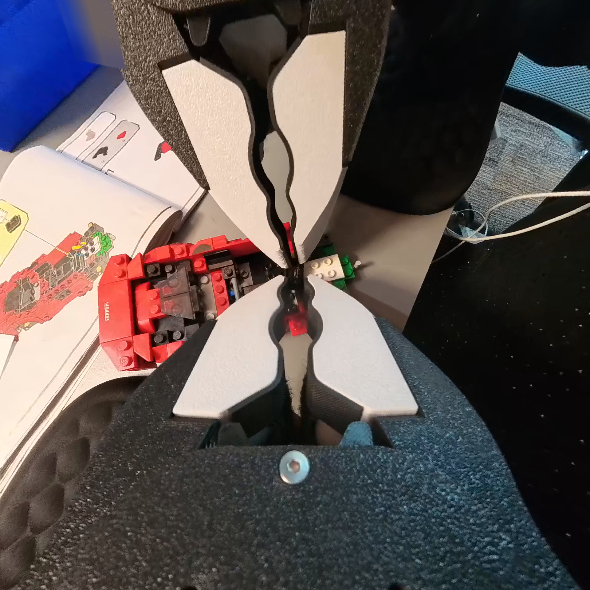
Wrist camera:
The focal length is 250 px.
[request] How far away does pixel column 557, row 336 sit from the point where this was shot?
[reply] Close to 5.3 in.
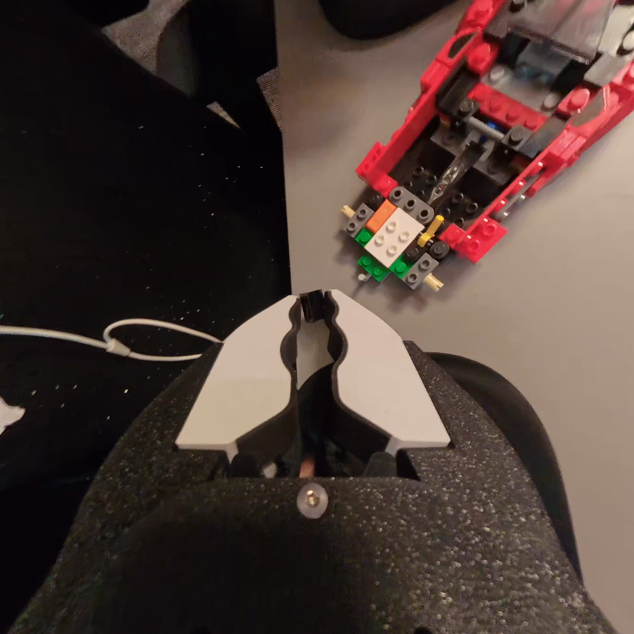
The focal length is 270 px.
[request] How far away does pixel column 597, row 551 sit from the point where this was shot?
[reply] Close to 4.4 in.
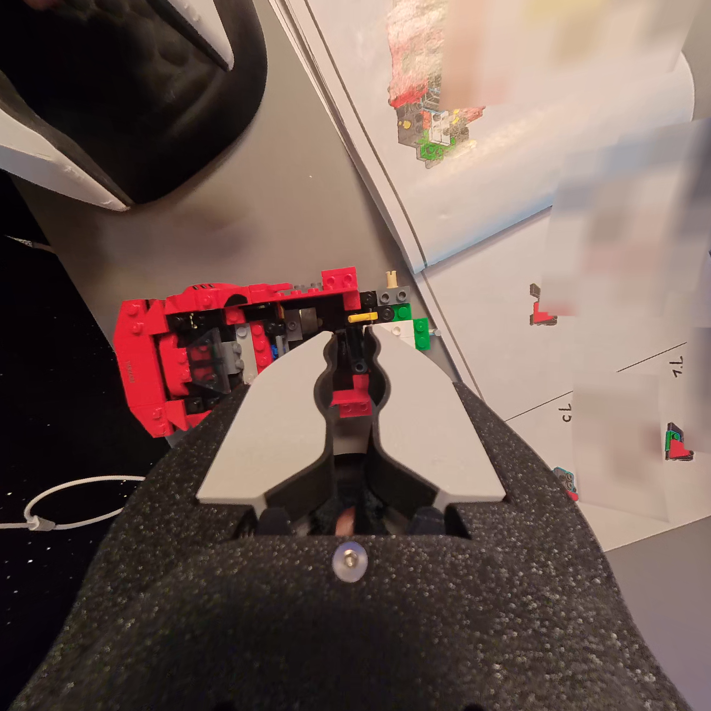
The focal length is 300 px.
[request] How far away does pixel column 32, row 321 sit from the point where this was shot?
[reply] Close to 6.7 in.
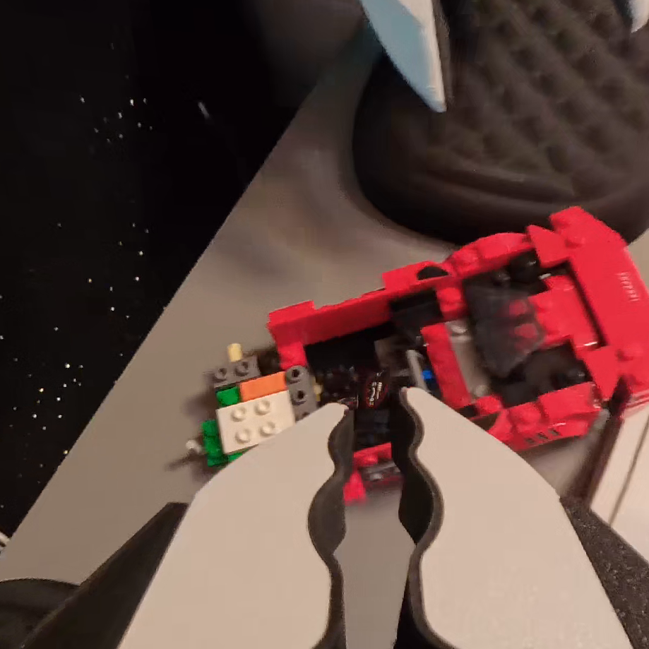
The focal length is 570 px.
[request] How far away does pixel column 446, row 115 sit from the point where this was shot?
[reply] Close to 9.1 in.
